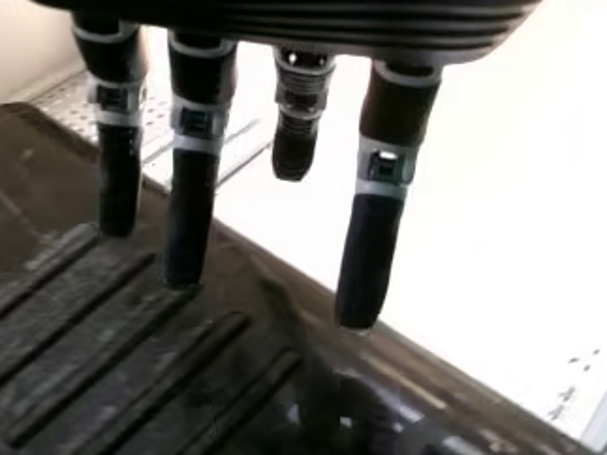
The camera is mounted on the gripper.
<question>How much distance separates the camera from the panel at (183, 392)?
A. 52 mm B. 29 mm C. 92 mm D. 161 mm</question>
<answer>D.</answer>
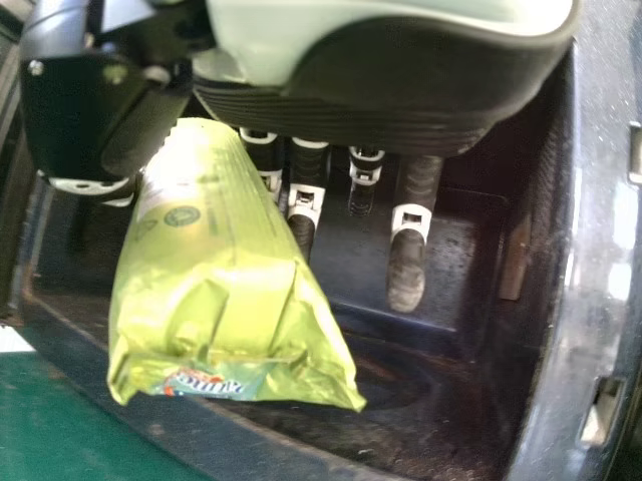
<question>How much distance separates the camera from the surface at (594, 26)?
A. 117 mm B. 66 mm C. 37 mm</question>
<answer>A.</answer>
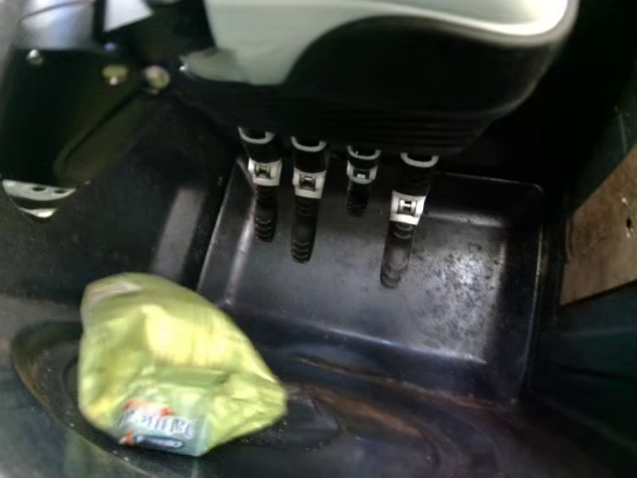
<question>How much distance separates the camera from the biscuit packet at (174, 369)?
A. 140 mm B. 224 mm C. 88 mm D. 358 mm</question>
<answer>C.</answer>
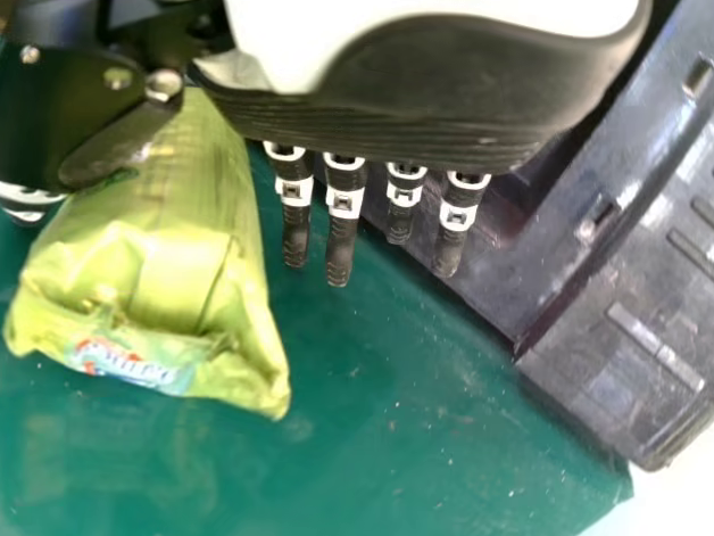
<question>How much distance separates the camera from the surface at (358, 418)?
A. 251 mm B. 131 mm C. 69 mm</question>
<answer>B.</answer>
